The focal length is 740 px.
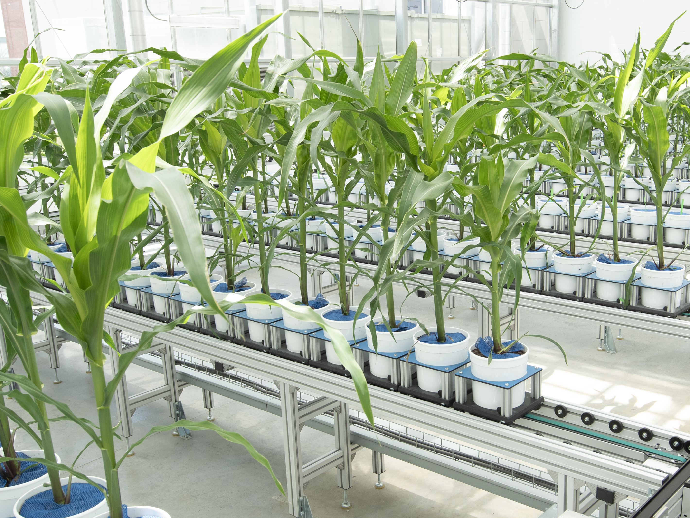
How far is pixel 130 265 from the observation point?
1108 mm

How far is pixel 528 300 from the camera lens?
2.49 metres

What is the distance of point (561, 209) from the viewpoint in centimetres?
323

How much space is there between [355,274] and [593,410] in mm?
788

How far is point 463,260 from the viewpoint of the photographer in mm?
2653

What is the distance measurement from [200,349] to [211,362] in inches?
47.8

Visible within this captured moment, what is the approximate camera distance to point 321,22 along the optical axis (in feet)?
28.3

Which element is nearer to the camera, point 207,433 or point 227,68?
point 227,68

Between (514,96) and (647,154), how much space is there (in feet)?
2.26

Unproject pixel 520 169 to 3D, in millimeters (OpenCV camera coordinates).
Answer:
(387, -196, 1597)

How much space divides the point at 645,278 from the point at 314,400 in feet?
3.97

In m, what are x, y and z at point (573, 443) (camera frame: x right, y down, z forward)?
(0.54, 0.43, 1.67)

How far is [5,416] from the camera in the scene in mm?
1369

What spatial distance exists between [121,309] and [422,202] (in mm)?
1682

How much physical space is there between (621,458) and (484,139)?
85cm

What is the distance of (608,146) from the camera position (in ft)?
7.76

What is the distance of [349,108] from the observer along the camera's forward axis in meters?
1.44

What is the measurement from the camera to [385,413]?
1.93 m

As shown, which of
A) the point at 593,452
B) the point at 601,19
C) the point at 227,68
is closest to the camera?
the point at 227,68

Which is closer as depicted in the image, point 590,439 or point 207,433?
point 590,439

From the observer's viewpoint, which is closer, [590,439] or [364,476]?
[590,439]

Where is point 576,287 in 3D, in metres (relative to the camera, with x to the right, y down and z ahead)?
(0.80, 0.10, 2.48)

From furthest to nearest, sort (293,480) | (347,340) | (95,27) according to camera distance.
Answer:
(95,27) > (293,480) > (347,340)
